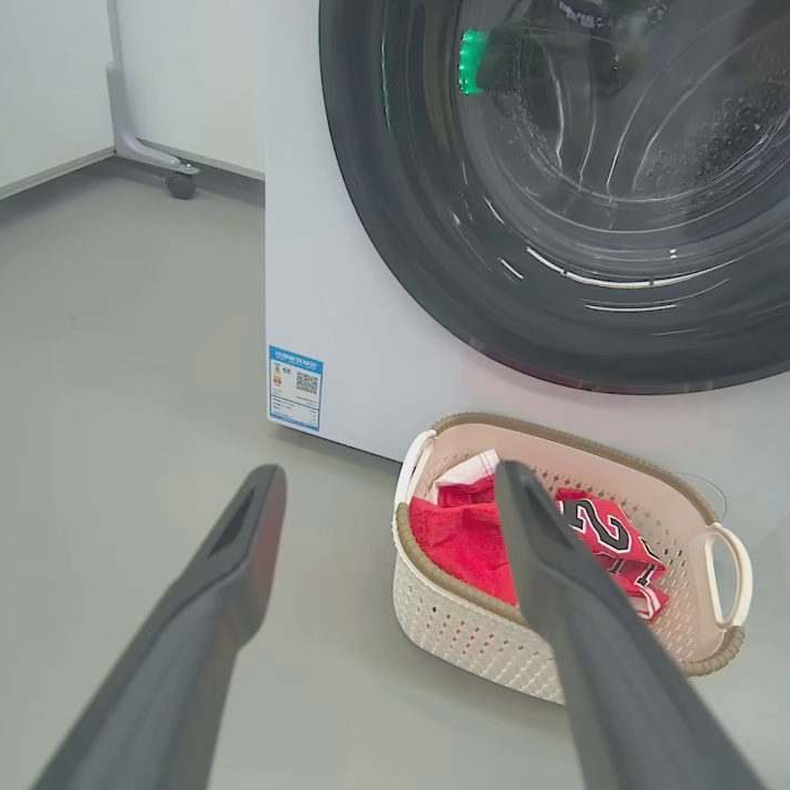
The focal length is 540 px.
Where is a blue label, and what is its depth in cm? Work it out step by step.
Position in the image: (296, 387)
Edges: (268, 387), (322, 391)
Apparent size = √((322 − 268)² + (391 − 387)²) = 54 px
True size ≈ 6.7 cm
Distance from the camera = focal length × true size ÷ apparent size = 540 × 6.7 ÷ 54 = 67.0 cm
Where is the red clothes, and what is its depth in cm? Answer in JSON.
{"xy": [456, 548], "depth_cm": 49.1}
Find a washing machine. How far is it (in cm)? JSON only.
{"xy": [337, 328], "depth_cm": 56.2}
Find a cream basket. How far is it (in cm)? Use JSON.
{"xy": [467, 638], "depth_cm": 45.9}
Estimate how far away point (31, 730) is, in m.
0.377
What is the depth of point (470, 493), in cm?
52.9
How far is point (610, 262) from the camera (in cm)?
46.2
